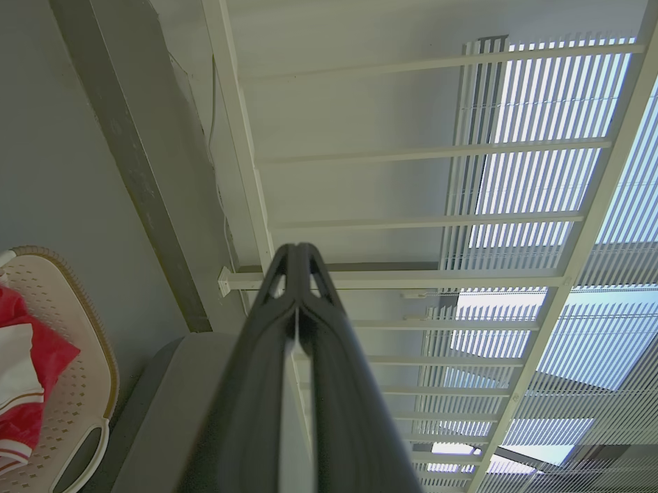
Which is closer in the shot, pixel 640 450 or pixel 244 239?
pixel 244 239

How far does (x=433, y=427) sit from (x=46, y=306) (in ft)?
4.664

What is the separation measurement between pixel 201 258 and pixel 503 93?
0.820 metres

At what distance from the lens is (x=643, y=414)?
55.54 inches

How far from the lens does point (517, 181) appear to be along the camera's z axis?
843mm

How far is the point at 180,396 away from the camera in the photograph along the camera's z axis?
0.584 metres

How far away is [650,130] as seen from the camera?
878 mm

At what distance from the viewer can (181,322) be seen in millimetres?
882

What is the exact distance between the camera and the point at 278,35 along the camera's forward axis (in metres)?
0.746

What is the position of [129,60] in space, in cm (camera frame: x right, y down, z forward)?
(-37.1, -35.2, 57.0)

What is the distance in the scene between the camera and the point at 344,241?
1080 mm

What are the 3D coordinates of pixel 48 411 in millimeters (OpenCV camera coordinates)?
(-375, 226, 403)

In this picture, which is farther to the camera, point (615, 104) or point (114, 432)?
point (615, 104)

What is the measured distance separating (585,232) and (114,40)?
1084mm

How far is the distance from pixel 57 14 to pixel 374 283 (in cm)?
90.9

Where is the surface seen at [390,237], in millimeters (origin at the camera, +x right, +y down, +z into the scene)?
(185, -29, 1065)

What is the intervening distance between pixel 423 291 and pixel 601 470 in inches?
56.90

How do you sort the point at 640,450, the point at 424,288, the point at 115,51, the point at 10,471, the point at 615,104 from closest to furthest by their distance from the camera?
1. the point at 10,471
2. the point at 115,51
3. the point at 615,104
4. the point at 424,288
5. the point at 640,450

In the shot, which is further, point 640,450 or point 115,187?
point 640,450

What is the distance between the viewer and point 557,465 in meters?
1.634

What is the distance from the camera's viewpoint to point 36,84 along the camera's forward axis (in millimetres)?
440

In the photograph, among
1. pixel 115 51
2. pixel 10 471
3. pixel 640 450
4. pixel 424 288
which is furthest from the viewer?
pixel 640 450

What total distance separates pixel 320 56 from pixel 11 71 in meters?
0.617
